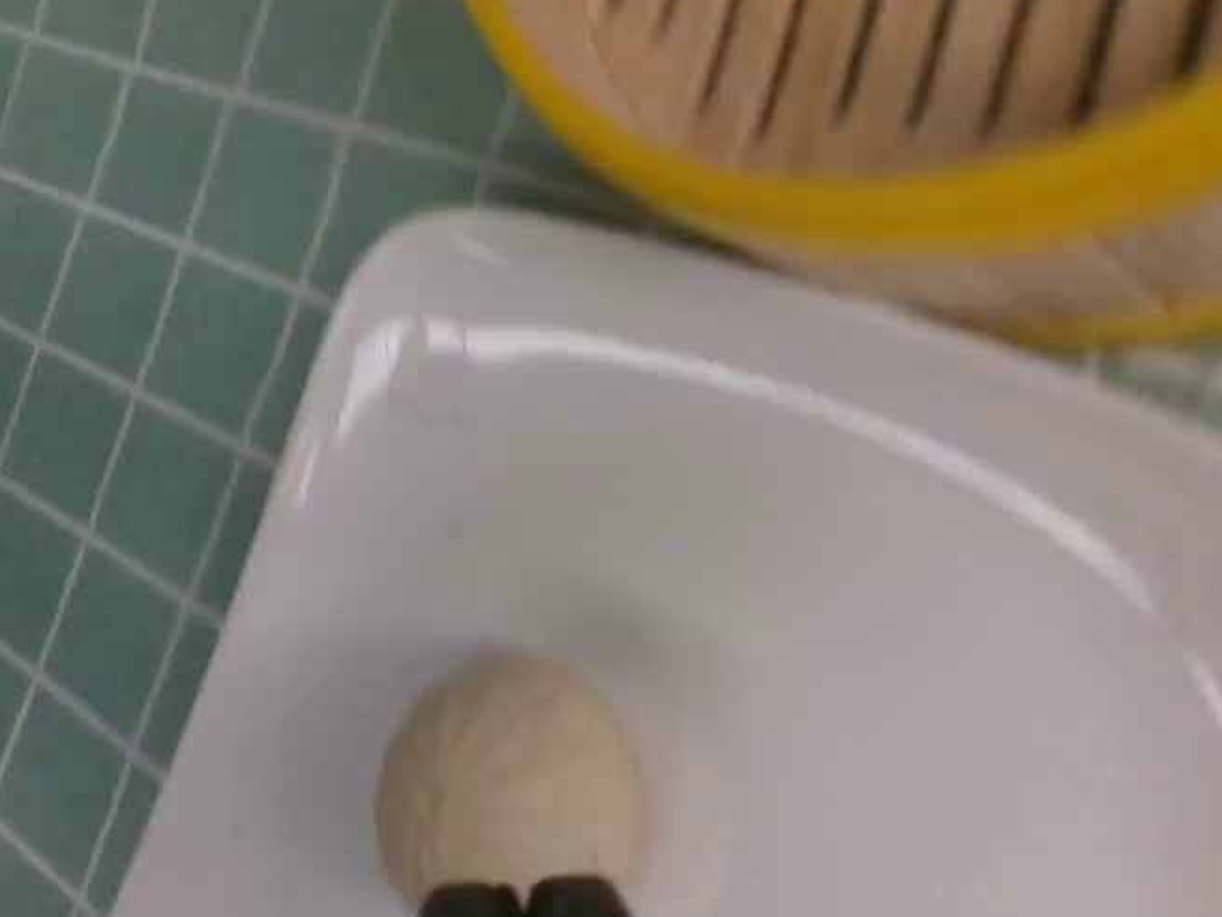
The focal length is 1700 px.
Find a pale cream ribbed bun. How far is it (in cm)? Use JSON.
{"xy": [514, 769], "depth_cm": 30.9}
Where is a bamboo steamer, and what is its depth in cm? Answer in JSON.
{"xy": [1104, 169], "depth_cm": 23.0}
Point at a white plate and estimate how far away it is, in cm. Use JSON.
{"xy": [1029, 672], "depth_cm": 28.5}
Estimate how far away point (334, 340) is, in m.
0.381
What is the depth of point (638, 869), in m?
0.321
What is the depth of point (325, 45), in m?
0.449
